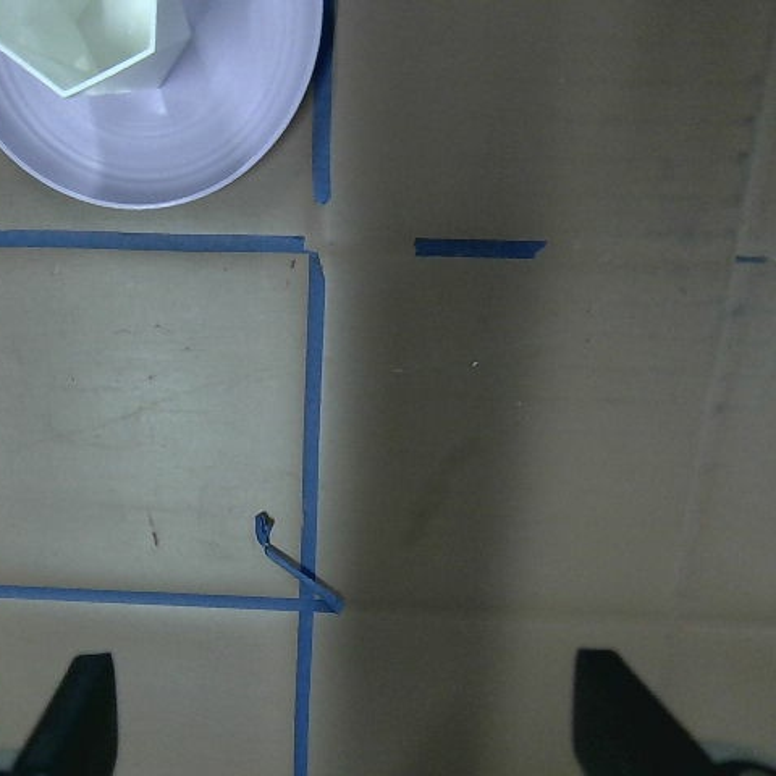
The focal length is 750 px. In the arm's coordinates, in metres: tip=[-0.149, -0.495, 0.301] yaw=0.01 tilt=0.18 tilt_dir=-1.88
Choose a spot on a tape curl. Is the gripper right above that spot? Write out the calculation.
Tape curl: pixel (295, 566)
Spot straight below the gripper: (340, 346)
Gap right in the image ≈ -0.029 m
Gap up in the image ≈ -0.150 m
Image right, in the arm's axes = (cos(yaw), sin(yaw)) = (cos(0.01), sin(0.01)) = (1.000, 0.010)
Image up, in the arm's axes = (-sin(yaw), cos(yaw)) = (-0.010, 1.000)
Move = gap right * image right + gap up * image up = -0.029 * (1.000, 0.010) + (-0.150) * (-0.010, 1.000) = (-0.028, -0.150) m
Target = tip + move = (-0.149, -0.495) + (-0.028, -0.150) = (-0.177, -0.645) m
Length of the move = sqrt((-0.028)^2 + (-0.150)^2) = 0.153 m
Lined up (within 0.02 m)? 0.153 >= 0.02, so no
